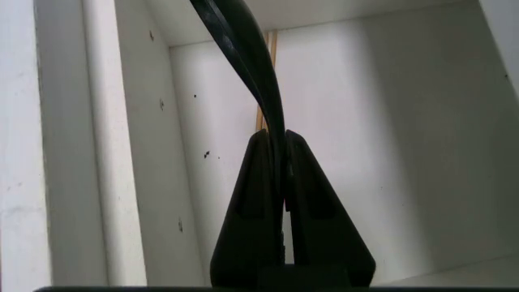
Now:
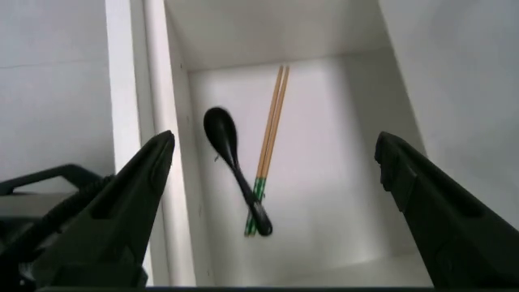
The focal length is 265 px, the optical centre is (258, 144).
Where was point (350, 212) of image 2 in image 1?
[379, 216]
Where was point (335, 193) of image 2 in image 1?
[359, 193]
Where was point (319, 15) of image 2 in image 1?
out of view
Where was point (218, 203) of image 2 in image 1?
[212, 211]
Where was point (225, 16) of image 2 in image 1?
out of view
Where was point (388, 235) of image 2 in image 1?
[430, 245]
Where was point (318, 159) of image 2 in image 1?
[335, 150]
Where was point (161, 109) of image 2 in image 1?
[109, 91]
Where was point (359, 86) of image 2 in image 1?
[385, 56]
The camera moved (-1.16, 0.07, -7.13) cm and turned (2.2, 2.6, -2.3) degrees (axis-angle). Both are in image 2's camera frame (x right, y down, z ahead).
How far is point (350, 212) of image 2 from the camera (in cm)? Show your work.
Same point in image 1: (379, 216)
Lens distortion: small
Corrected for the turn = (379, 216) rotated by (-2.2, -2.6, 2.3) degrees = (363, 230)
Disparity in y = 230 − 212 = 18 px
Pixels from centre = 230 − 144 = 86 px
Depth = (focal length × move down − pixels from centre × move ahead) ÷ disparity = (265 × 0.07 − 86 × (-7.13)) ÷ 18 = (18.55 − (-613.18)) ÷ 18 = 631.73 ÷ 18 = 35.1 cm
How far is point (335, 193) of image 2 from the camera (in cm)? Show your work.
Same point in image 1: (359, 193)
Lens distortion: small
Corrected for the turn = (359, 193) rotated by (-2.2, -2.6, 2.3) degrees = (344, 206)
Disparity in y = 206 − 193 = 13 px
Pixels from centre = 206 − 144 = 62 px
Depth = (focal length × move down − pixels from centre × move ahead) ÷ disparity = (265 × 0.07 − 62 × (-7.13)) ÷ 13 = (18.55 − (-442.06)) ÷ 13 = 460.61 ÷ 13 = 35.4 cm
